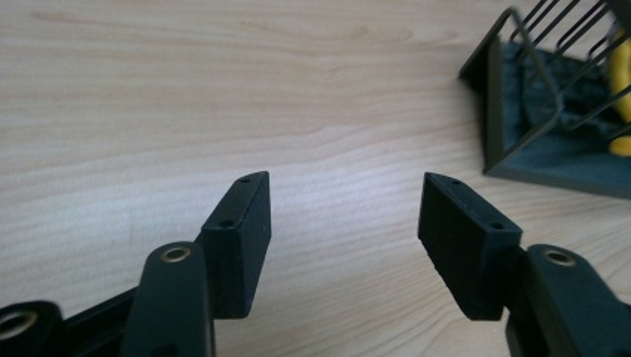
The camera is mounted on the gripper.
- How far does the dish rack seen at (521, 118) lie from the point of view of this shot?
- 20.5 cm
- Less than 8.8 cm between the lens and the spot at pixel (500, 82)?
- no
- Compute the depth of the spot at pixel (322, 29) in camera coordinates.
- 24.4 cm
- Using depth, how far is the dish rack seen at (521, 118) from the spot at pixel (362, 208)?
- 12.3 cm
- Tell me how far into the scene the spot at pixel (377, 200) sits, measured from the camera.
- 18.1 cm
